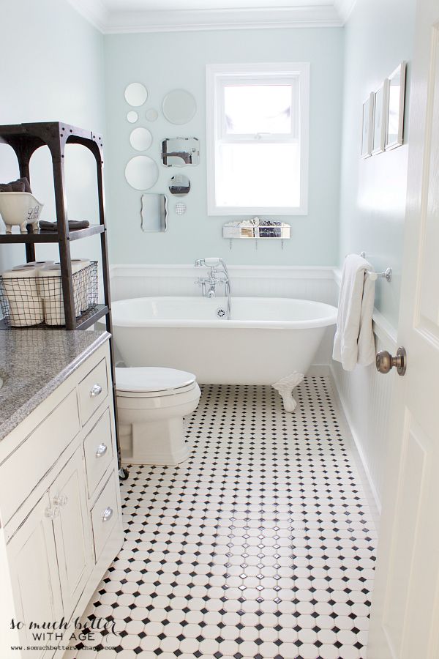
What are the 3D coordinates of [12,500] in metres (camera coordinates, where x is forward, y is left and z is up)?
(1.32, 0.48, -0.40)

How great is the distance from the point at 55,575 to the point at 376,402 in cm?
165

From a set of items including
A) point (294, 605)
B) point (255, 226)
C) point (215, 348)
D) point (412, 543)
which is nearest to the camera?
point (412, 543)

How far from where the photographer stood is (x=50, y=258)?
3.12 meters

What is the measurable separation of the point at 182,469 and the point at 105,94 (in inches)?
111

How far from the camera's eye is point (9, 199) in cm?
214

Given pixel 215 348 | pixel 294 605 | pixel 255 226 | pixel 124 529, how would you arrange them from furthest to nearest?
pixel 255 226
pixel 215 348
pixel 124 529
pixel 294 605

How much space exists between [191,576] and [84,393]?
0.88m

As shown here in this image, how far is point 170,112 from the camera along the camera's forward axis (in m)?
4.20

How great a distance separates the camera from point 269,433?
3.46m

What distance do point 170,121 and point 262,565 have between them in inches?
127

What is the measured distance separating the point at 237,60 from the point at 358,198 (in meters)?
1.53

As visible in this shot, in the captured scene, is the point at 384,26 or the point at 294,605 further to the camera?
the point at 384,26

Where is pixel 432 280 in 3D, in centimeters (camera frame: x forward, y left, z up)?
(123, -46, 11)

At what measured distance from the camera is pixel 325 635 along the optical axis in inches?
75.2

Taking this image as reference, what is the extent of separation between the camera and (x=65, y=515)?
1686 mm

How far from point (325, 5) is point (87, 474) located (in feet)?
11.6

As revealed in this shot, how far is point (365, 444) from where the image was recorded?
2926 mm

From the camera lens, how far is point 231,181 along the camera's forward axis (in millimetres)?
4414

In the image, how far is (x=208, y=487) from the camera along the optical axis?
286cm

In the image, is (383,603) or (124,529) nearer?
(383,603)

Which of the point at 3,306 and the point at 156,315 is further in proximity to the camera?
the point at 156,315

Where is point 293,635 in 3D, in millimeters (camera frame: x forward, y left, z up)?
(1914, -251, -1032)
